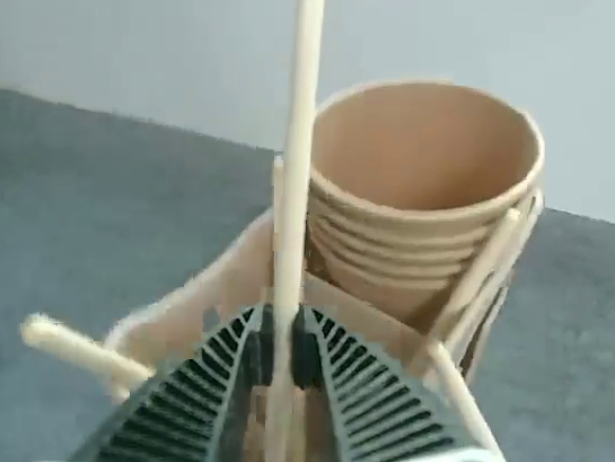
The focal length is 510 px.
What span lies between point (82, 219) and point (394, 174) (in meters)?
0.325

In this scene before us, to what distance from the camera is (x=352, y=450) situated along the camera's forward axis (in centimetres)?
8.3

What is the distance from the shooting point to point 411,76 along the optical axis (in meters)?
0.406

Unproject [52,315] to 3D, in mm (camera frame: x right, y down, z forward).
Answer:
(-171, 57, 352)

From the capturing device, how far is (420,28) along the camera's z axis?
0.381m

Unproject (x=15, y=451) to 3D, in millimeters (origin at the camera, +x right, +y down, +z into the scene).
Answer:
(-155, 116, 278)

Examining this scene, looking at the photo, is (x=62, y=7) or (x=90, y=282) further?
(x=62, y=7)

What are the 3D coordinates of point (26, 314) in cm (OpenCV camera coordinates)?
(-19.0, 5.6, 35.4)

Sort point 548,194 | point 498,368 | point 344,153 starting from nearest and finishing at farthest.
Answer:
point 344,153 → point 498,368 → point 548,194

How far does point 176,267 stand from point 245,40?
0.217m

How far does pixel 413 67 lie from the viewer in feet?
1.316

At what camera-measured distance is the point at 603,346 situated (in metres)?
0.310

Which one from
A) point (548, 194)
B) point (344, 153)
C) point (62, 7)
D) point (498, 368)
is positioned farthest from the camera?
point (62, 7)

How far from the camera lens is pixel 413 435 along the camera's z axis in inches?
3.35

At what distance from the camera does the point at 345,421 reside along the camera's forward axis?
0.089 meters

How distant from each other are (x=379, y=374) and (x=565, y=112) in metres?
0.341

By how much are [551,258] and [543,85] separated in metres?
0.126

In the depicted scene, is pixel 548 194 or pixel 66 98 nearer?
pixel 548 194

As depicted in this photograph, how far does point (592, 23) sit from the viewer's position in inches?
12.90

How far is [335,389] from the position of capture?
3.83 inches

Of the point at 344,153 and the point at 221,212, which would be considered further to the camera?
the point at 221,212

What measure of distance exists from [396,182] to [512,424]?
0.164m

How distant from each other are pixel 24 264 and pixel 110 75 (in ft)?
0.845
